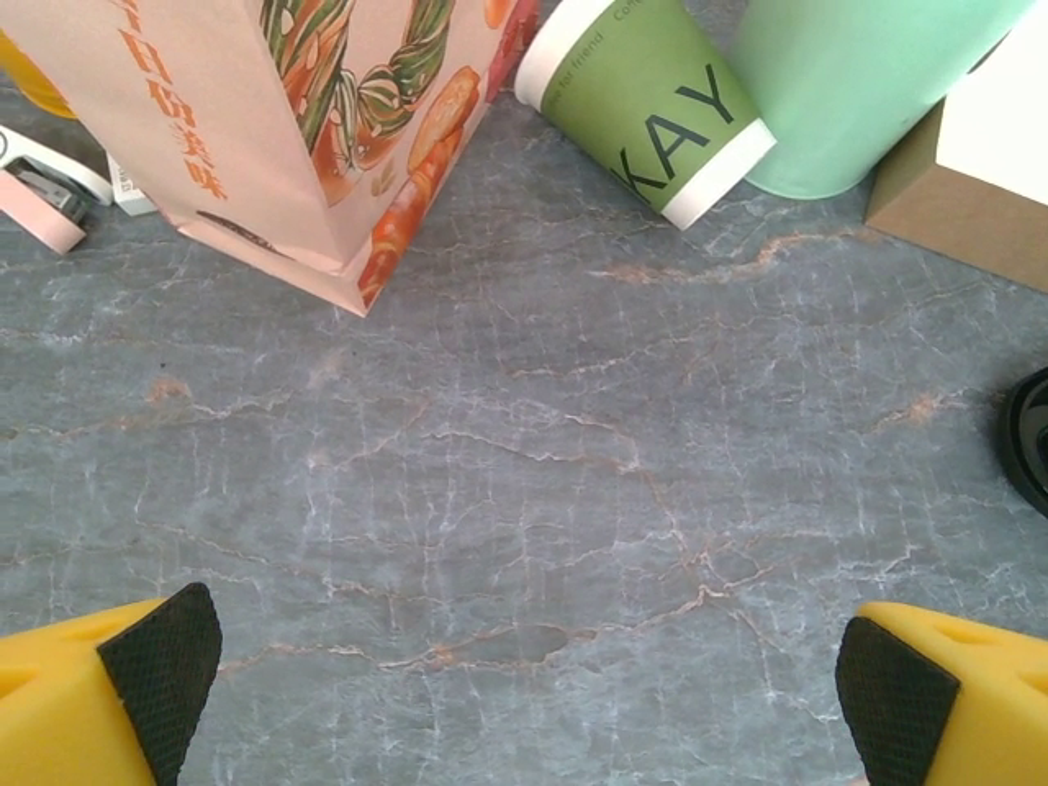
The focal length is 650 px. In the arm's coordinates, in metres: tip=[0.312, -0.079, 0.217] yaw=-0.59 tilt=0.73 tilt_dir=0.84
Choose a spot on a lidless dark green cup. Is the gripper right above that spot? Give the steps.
Lidless dark green cup: at (624, 74)
Spot straight below the gripper: (476, 594)
Error right in the picture ~ 0.063 m
Error up in the picture ~ 0.225 m
Picture right, in the arm's axes = (cos(yaw), sin(yaw)) = (cos(-0.59), sin(-0.59)) = (0.831, -0.556)
Picture up, in the arm's axes = (-sin(yaw), cos(yaw)) = (0.556, 0.831)
Move = error right * picture right + error up * picture up = 0.063 * (0.831, -0.556) + 0.225 * (0.556, 0.831) = (0.177, 0.152) m
Goal = tip + move = (0.312, -0.079) + (0.177, 0.152) = (0.489, 0.073) m
Distance to move = sqrt(0.177**2 + 0.152**2) = 0.233 m
Lined up (within 0.02 m)? 0.233 >= 0.02, so no
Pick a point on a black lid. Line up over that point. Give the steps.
Black lid: at (1024, 416)
Spot straight below the gripper: (476, 594)
Error right in the picture ~ 0.267 m
Error up in the picture ~ 0.080 m
Picture right, in the arm's axes = (cos(yaw), sin(yaw)) = (cos(-0.59), sin(-0.59)) = (0.831, -0.556)
Picture up, in the arm's axes = (-sin(yaw), cos(yaw)) = (0.556, 0.831)
Move = error right * picture right + error up * picture up = 0.267 * (0.831, -0.556) + 0.080 * (0.556, 0.831) = (0.266, -0.082) m
Goal = tip + move = (0.312, -0.079) + (0.266, -0.082) = (0.578, -0.161) m
Distance to move = sqrt(0.266**2 + (-0.082)**2) = 0.278 m
Already lined up (within 0.02 m)? 0.278 >= 0.02, so no
